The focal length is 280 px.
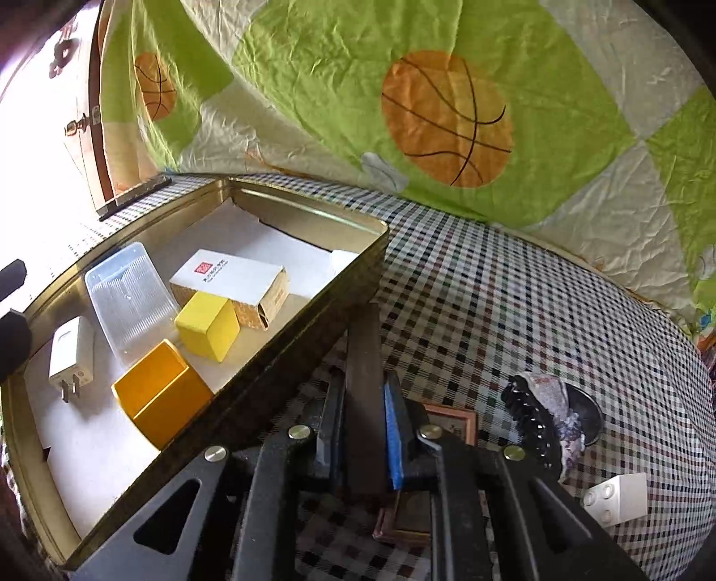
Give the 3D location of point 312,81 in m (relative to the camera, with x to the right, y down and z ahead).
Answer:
(-0.060, -0.276, 0.246)

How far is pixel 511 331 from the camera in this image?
196 millimetres

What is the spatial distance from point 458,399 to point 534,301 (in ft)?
0.478

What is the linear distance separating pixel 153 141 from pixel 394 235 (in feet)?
1.671

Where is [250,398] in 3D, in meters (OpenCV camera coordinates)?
(-0.046, 0.038, 0.104)

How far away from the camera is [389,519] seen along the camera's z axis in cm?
8.8

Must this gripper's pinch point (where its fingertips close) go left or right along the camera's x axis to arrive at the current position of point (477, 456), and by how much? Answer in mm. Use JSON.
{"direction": "right", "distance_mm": 34}

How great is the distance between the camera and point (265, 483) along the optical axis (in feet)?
0.181

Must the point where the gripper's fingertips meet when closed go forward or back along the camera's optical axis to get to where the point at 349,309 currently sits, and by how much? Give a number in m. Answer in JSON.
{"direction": "forward", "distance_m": 0.040}

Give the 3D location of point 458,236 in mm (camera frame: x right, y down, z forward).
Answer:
(112, -82, 294)

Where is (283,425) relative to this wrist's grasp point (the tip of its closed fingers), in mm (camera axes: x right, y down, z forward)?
(-42, 25, 1)

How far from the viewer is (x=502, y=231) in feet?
1.040

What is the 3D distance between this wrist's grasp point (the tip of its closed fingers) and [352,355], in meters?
0.019

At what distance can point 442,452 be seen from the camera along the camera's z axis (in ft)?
0.226

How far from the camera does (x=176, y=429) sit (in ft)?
0.234

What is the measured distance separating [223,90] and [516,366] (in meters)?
0.510

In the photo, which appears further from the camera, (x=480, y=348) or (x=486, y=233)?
(x=486, y=233)

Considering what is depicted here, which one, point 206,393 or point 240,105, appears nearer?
point 206,393

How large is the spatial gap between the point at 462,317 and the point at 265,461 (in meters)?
0.178

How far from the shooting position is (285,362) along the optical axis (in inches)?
4.72

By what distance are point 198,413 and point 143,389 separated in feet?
0.077

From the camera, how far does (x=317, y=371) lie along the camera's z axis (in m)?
0.156

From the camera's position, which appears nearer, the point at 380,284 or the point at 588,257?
the point at 380,284

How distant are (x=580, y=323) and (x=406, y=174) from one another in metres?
0.261

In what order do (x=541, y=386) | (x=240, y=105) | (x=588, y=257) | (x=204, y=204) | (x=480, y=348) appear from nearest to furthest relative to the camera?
1. (x=541, y=386)
2. (x=480, y=348)
3. (x=204, y=204)
4. (x=588, y=257)
5. (x=240, y=105)

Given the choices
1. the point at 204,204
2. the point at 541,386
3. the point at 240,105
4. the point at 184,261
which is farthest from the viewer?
the point at 240,105

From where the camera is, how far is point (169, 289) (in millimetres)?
177
